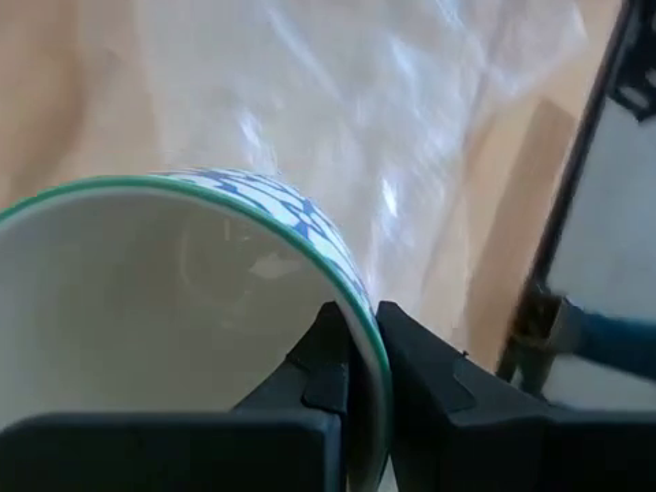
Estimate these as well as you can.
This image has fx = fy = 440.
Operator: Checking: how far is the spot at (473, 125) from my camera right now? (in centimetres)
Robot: 40.0 cm
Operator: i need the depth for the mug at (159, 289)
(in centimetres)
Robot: 13.5 cm
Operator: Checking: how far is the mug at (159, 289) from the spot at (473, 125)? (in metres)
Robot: 0.345 m
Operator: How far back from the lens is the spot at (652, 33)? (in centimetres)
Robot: 54.4 cm
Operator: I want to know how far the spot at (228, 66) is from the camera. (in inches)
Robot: 13.9 in
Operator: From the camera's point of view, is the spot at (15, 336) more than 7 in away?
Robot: No
